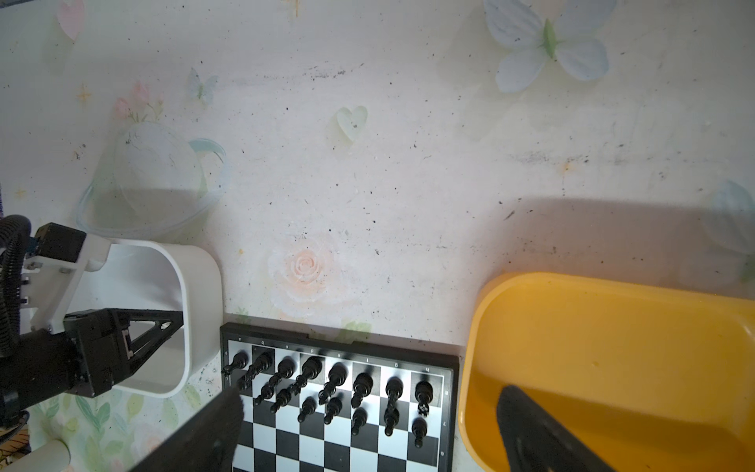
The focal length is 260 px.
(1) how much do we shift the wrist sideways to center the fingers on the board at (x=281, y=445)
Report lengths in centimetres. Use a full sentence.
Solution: The side offset from the fingertips to the board works out to 10.6 cm left.
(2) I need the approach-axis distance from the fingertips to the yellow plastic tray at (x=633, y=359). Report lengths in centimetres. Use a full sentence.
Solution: Measured along the approach axis, the fingertips are short of the yellow plastic tray by 10.6 cm.
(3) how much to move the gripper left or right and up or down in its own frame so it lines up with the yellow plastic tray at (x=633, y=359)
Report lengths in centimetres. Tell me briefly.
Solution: You'd move 23.8 cm right and 10.1 cm down.
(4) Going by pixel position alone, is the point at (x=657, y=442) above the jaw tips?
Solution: No.
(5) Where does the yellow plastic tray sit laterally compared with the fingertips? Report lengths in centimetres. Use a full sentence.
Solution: Compared with the fingertips, the yellow plastic tray sits off to the side by 23.8 cm right.
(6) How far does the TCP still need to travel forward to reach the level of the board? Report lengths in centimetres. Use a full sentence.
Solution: Only counting the approach direction, the board is forward of the fingertip plane by 12.6 cm.
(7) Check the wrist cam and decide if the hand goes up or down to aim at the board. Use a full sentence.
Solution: In the gripper's camera frame, the direction toward the board is down.
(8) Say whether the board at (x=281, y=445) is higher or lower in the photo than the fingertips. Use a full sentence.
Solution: In the photo, the board at (x=281, y=445) appears lower than the fingertips.
